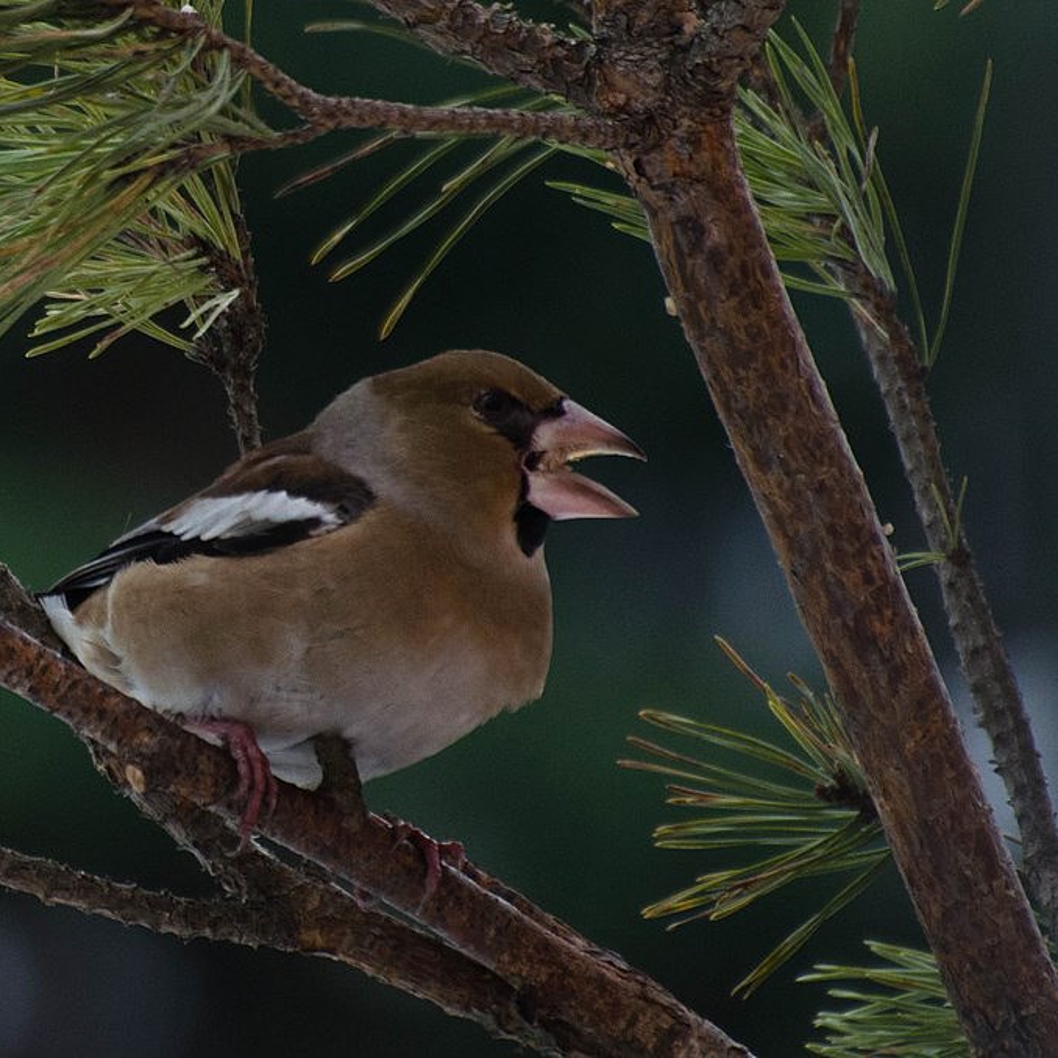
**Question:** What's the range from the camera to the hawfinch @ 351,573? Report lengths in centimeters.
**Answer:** 51.4cm

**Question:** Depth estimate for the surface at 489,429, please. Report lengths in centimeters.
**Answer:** 55.5cm

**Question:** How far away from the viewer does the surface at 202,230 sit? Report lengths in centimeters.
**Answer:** 50.6cm

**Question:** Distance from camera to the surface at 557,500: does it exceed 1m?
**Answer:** no

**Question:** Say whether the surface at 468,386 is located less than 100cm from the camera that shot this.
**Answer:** yes

